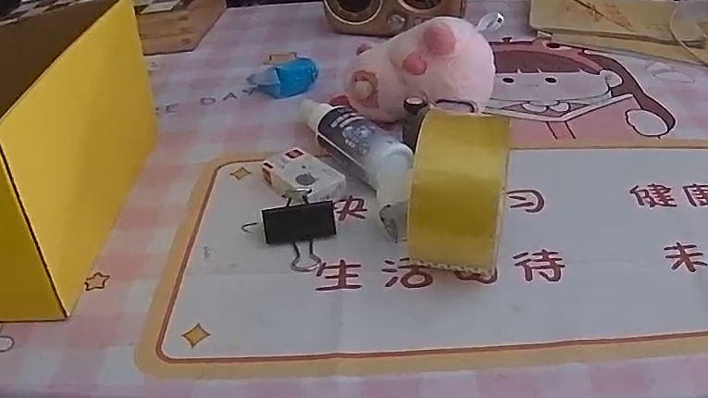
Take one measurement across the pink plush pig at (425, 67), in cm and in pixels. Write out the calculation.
Real span: about 10.7 cm
Edges: (347, 79), (493, 58)
Span in pixels = sqrt((493 - 347)^2 + (79 - 58)^2) = 148 px
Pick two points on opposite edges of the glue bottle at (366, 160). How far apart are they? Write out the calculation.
Real span: about 3.8 cm
Edges: (348, 174), (395, 139)
Span in pixels = sqrt((395 - 348)^2 + (174 - 139)^2) = 59 px
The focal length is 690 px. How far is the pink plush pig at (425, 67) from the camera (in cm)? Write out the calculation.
Depth = focal length * real span / span in pixels = 690 * 10.7 / 148 = 49.9 cm
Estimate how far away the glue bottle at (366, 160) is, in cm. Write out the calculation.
Depth = focal length * real span / span in pixels = 690 * 3.8 / 59 = 44.4 cm
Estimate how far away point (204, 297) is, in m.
0.369
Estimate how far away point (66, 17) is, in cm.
44.7
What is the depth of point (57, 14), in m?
0.445
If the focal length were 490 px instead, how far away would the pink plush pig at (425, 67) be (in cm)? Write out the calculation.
Depth = focal length * real span / span in pixels = 490 * 10.7 / 148 = 35.4 cm
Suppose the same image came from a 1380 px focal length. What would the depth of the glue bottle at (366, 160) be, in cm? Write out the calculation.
Depth = focal length * real span / span in pixels = 1380 * 3.8 / 59 = 88.9 cm
